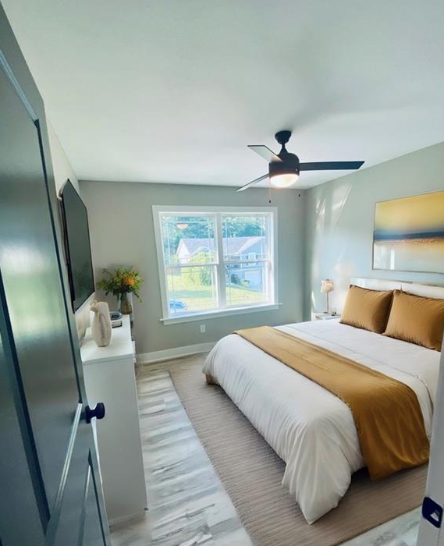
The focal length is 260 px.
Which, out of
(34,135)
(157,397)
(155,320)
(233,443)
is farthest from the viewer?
(155,320)

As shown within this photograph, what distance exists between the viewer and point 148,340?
369cm

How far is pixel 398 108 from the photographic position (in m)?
1.87

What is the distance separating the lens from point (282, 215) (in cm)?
436

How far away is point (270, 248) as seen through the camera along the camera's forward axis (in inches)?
173

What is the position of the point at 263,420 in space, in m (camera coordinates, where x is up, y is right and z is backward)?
(-1.11, 0.31, -1.92)

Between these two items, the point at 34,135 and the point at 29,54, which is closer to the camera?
the point at 34,135

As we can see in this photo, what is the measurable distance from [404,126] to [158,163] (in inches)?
87.3

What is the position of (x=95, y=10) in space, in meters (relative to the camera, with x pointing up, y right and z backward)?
(0.99, -0.48, -1.04)

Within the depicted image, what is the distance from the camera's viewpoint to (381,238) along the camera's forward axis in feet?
10.6

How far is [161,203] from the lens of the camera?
12.0 feet

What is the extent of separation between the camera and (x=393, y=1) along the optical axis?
106cm

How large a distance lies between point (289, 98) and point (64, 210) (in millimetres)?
1533

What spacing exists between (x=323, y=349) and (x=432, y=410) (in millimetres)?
819

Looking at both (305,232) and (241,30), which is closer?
(241,30)

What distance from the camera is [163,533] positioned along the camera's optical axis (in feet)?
4.65

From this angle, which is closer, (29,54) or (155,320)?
(29,54)

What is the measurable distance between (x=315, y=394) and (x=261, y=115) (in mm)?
1921

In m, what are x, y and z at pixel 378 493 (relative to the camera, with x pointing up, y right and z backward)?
(-1.38, 0.97, -1.59)

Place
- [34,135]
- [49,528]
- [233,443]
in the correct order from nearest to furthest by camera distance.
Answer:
[49,528] → [34,135] → [233,443]

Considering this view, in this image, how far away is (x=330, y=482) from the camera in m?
1.46

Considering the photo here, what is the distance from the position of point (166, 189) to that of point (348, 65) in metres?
2.67

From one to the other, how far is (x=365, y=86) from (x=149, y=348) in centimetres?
357
